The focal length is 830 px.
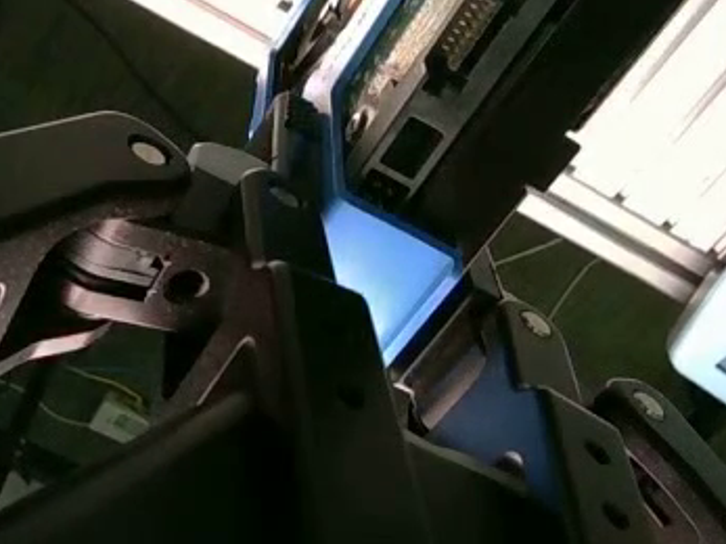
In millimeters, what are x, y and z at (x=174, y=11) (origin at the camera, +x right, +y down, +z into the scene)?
(-106, -146, 451)

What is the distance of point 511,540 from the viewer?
89 millimetres

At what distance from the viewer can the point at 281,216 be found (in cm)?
11.2

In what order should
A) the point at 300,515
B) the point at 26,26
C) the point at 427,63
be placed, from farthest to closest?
1. the point at 26,26
2. the point at 427,63
3. the point at 300,515

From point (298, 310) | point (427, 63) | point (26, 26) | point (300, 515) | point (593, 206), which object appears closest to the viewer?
point (300, 515)

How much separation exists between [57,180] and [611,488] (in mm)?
72

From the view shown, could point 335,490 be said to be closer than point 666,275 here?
Yes

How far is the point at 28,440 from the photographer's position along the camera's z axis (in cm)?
170.5

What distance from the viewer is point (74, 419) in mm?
1703

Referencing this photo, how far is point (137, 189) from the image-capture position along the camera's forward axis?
0.329ft

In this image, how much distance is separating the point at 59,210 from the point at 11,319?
1.5 cm

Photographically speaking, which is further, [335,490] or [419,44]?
[419,44]

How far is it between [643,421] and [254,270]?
6.2 centimetres

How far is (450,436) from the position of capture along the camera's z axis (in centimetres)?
12.2

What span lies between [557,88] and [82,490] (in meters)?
0.090

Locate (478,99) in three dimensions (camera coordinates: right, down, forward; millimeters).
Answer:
(17, -27, 128)

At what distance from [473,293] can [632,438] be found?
0.108 feet

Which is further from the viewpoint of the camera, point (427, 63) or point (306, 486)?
point (427, 63)

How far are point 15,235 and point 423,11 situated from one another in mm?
82

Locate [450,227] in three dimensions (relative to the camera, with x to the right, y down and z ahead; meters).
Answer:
(0.014, -0.008, 0.138)

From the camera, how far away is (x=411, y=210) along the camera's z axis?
138mm

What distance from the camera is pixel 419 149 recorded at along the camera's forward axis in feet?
0.437

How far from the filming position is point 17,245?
0.086 metres
